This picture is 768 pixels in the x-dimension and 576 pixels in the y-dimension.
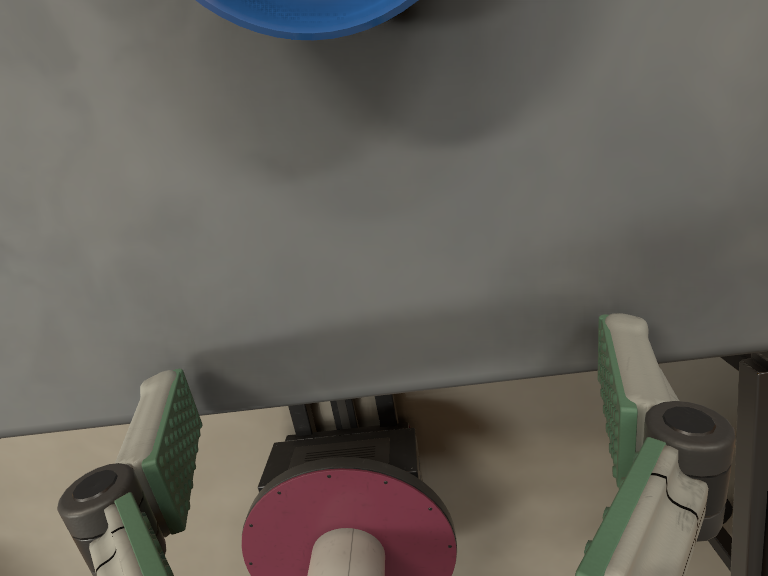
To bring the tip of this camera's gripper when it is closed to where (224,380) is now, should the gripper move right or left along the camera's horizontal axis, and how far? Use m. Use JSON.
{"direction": "left", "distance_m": 0.060}

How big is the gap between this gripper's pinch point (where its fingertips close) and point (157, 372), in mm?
85

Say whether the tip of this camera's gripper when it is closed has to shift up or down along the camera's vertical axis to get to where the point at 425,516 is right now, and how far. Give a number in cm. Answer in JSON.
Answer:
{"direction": "down", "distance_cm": 44.7}

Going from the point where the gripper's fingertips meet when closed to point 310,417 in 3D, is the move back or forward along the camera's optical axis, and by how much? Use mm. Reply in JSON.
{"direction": "forward", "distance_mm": 991}

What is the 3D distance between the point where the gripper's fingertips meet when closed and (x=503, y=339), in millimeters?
41

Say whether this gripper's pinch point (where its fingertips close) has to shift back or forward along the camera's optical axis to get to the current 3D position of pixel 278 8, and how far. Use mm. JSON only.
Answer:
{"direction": "back", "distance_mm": 47}

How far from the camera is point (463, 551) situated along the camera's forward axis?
133.4 centimetres

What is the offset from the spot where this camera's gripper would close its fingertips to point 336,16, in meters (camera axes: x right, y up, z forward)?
(-0.013, 0.094, -0.048)

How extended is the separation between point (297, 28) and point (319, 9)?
2.1cm

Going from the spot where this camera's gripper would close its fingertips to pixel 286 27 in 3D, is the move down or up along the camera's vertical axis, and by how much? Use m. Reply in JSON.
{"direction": "up", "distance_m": 0.083}

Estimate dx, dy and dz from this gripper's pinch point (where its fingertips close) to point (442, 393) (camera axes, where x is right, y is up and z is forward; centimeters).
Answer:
(14.6, -23.7, 98.3)

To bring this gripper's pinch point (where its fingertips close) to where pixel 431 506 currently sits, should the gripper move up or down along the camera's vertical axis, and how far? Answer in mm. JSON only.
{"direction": "down", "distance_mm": 422}

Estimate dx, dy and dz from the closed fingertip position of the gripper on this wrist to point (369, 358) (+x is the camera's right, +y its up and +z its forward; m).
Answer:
(-0.007, 0.004, 0.005)

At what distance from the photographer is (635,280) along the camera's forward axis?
5.81 inches

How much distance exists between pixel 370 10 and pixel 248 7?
1.07 inches

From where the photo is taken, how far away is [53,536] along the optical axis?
4.444 ft

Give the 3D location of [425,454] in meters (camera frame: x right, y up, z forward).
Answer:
(0.111, -0.445, 1.209)

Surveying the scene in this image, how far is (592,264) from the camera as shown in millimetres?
146

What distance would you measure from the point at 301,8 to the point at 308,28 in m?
0.022

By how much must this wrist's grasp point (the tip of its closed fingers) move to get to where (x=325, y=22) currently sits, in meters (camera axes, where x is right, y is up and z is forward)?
(-0.015, 0.088, -0.055)
